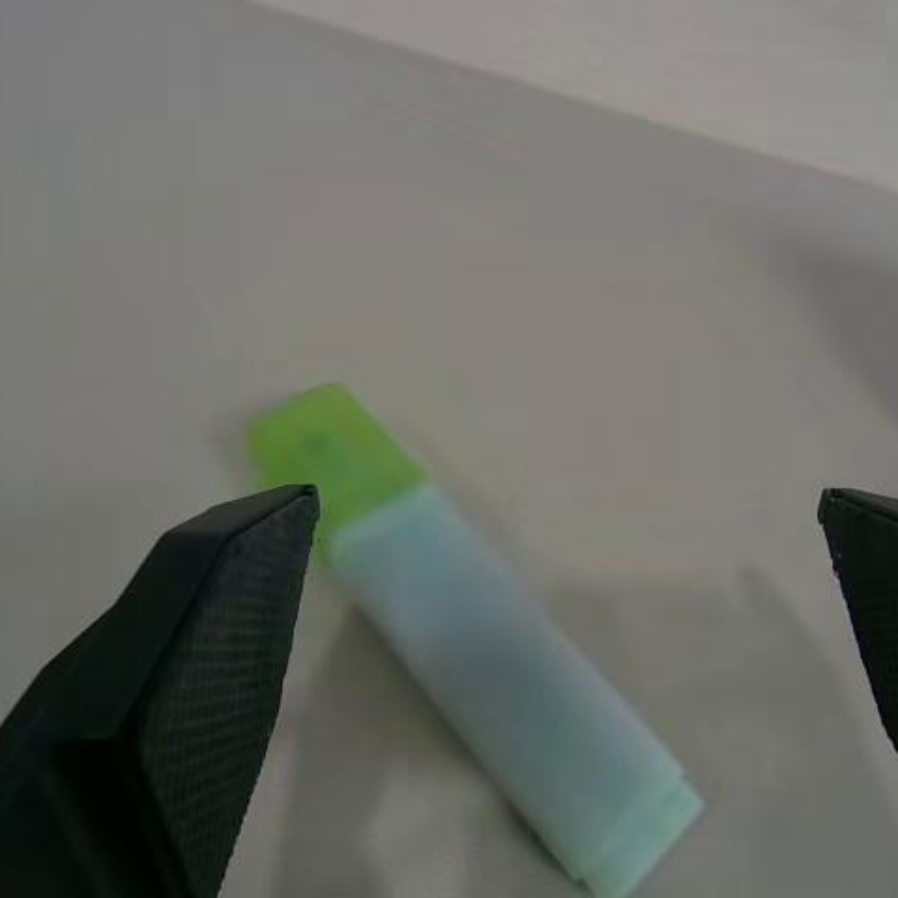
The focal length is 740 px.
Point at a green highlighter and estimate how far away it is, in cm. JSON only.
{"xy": [588, 775], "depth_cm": 10.8}
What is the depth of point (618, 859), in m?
0.104
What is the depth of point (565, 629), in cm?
12.8
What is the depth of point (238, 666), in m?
0.074
